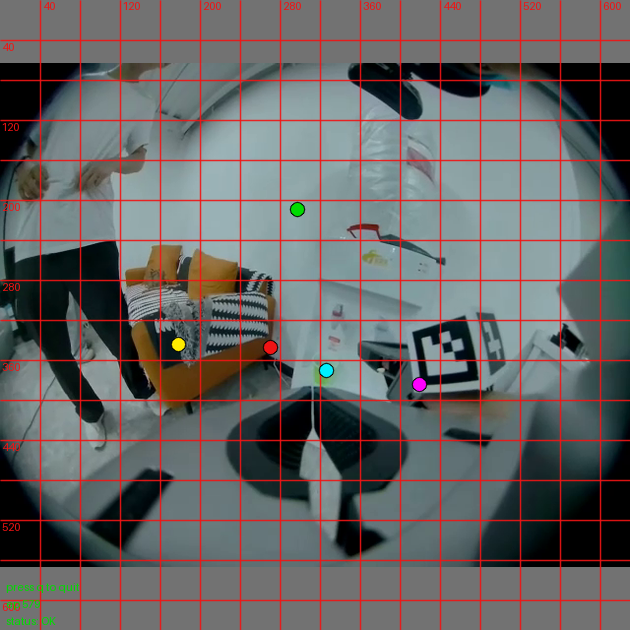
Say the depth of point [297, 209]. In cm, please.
65.6 cm

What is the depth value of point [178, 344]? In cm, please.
38.6 cm

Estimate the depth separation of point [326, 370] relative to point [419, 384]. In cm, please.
21.6 cm

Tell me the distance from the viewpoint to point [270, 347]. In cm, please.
96.4 cm

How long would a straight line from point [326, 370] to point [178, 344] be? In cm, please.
48.0 cm

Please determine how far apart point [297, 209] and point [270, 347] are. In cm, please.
84.6 cm

